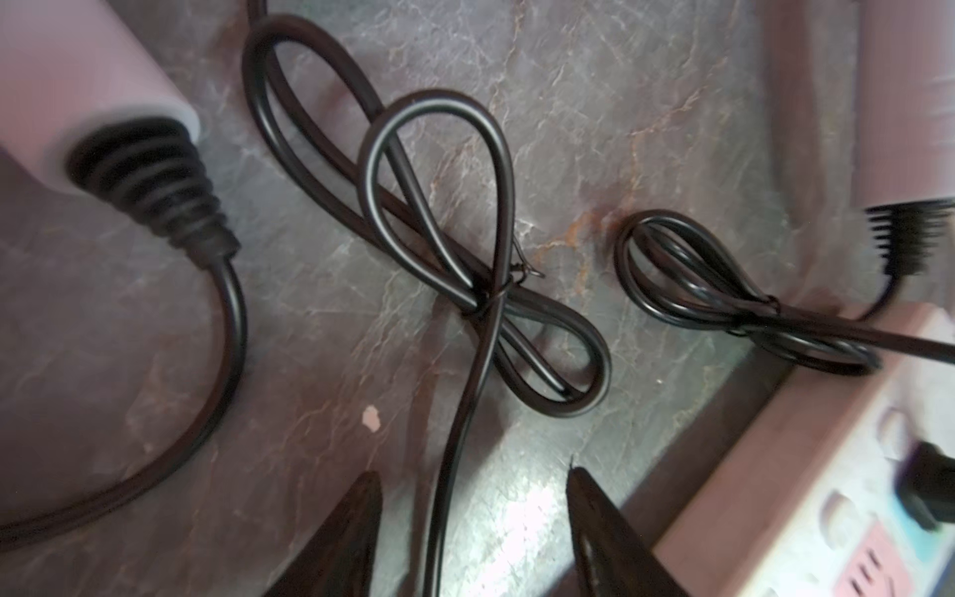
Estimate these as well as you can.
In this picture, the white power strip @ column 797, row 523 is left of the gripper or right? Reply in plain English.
With respect to the fingers, the white power strip @ column 797, row 523 is located on the right.
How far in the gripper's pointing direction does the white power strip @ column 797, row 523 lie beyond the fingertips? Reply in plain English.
Looking down the gripper's axis, the fingertips are behind the white power strip @ column 797, row 523 by 0.2 inches.
